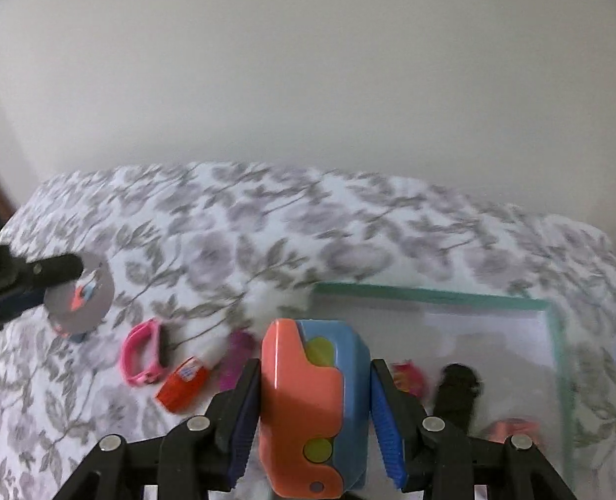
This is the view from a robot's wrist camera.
nearer the camera, the spot at pixel (x=185, y=154) or the spot at pixel (x=297, y=399)	The spot at pixel (x=297, y=399)
the spot at pixel (x=313, y=298) camera depth	25.7 cm
the spot at pixel (x=400, y=139) range from camera	37.3 cm
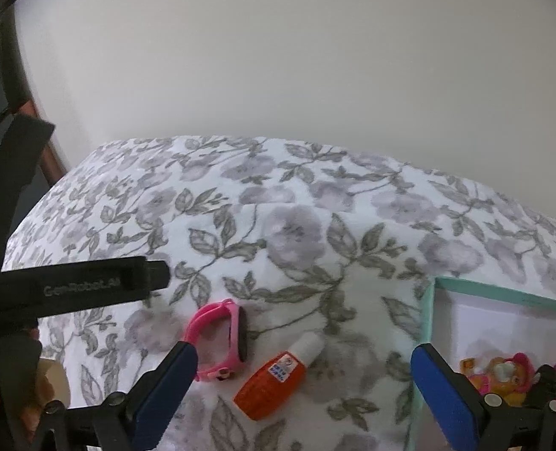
the spot at pixel (x=229, y=441) camera depth	13.2 cm
the spot at pixel (x=472, y=356) range from camera	14.1 cm
